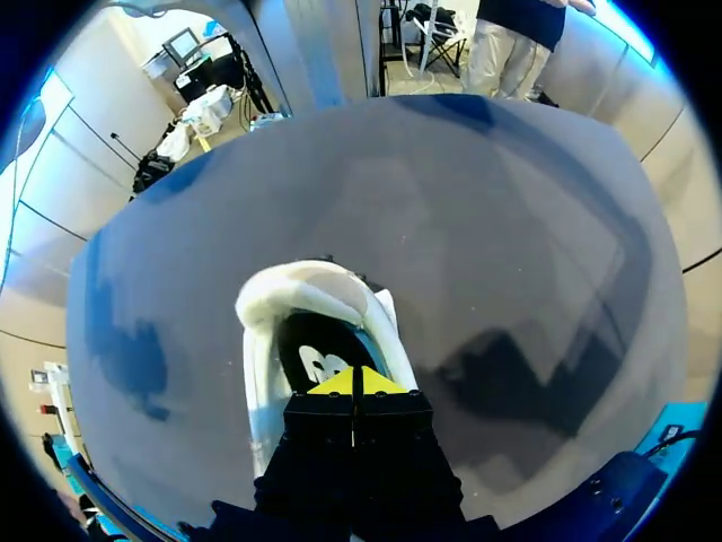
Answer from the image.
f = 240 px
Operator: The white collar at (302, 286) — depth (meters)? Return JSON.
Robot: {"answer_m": 0.082}
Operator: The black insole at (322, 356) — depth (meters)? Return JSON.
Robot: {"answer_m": 0.113}
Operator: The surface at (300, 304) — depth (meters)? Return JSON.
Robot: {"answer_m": 0.084}
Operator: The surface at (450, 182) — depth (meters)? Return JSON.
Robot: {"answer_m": 0.221}
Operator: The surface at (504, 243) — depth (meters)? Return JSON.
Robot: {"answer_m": 0.198}
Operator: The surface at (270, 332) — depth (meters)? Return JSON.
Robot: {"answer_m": 0.109}
